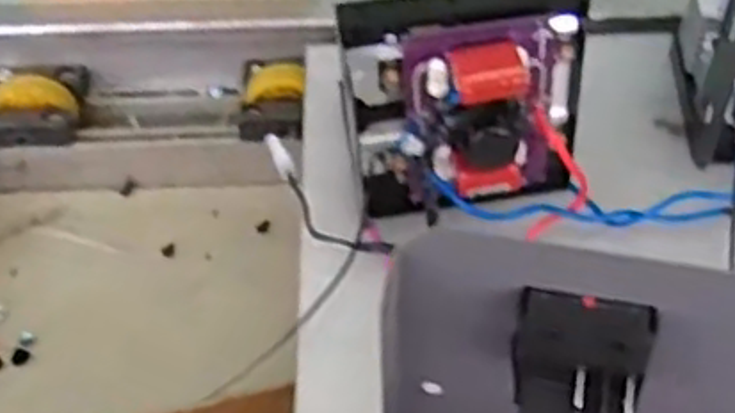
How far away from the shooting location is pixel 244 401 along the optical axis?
46.4 cm

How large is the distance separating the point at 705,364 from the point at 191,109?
0.436 metres

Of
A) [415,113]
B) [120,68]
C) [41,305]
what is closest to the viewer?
[415,113]

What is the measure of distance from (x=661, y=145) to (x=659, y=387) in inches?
11.72

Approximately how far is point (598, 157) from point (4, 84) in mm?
341

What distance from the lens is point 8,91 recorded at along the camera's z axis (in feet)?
1.933

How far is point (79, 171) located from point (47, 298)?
0.258ft

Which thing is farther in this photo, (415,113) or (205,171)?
(205,171)

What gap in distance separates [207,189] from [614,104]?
241mm

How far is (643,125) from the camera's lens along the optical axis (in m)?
0.522

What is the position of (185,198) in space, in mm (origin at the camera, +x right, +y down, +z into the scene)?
(-106, -5, 600)

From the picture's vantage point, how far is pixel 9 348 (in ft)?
1.774

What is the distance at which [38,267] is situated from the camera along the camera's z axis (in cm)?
57.6

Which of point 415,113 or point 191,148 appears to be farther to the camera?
point 191,148

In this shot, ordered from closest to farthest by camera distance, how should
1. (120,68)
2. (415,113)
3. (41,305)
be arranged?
(415,113), (41,305), (120,68)

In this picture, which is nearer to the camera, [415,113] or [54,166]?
[415,113]

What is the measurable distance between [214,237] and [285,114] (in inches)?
3.22

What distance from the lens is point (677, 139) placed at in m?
0.514

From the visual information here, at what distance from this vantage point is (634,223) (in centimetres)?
45.8

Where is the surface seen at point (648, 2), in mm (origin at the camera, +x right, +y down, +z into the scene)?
(168, -122, 588)

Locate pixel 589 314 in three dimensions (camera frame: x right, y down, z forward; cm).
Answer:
(4.9, 2.4, 22.0)

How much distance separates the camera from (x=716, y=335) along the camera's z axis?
0.226 m

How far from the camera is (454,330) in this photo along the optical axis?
24.6 cm
